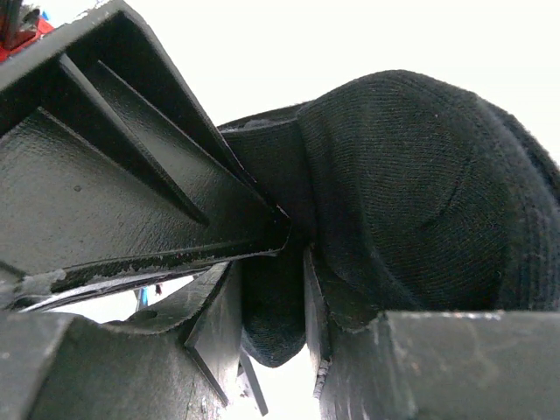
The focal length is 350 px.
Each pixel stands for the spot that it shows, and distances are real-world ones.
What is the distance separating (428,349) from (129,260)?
6.2 cm

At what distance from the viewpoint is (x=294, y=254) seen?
0.14 metres

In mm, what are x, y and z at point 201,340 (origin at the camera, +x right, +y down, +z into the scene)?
(-17, 27, 69)

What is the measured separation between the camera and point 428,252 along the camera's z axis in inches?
3.82

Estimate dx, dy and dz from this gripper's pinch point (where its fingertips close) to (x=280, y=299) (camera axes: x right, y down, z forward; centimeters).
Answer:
(0.3, 1.8, -1.3)

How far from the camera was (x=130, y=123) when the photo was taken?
0.277 feet

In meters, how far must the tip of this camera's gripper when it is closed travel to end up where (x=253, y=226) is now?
0.05

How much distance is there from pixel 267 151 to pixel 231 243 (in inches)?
1.29

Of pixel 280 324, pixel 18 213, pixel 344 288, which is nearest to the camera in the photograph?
pixel 18 213

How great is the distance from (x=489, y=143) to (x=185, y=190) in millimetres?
74

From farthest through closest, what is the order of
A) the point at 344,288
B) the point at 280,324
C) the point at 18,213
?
the point at 280,324 → the point at 344,288 → the point at 18,213

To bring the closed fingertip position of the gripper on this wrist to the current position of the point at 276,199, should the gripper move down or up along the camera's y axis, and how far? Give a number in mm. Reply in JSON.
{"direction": "up", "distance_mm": 22}

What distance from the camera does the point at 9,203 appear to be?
62mm

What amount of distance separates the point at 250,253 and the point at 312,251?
0.118ft

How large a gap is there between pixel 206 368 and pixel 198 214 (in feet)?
0.12

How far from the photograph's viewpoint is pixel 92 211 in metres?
0.07

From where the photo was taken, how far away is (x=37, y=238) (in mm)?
63

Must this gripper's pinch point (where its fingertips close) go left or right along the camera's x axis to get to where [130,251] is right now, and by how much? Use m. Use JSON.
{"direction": "left", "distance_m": 0.029}

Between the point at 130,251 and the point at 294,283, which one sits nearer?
the point at 130,251

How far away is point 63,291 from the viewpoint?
60 millimetres

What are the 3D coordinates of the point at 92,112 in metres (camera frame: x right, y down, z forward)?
(-0.040, -0.020, 0.070)

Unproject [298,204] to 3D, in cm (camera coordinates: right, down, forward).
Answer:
(0.4, -0.1, 12.3)

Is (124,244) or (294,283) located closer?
(124,244)

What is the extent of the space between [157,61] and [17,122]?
0.107ft

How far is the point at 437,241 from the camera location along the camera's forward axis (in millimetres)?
94

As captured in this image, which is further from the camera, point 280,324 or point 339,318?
point 280,324

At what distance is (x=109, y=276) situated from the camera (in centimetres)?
6.7
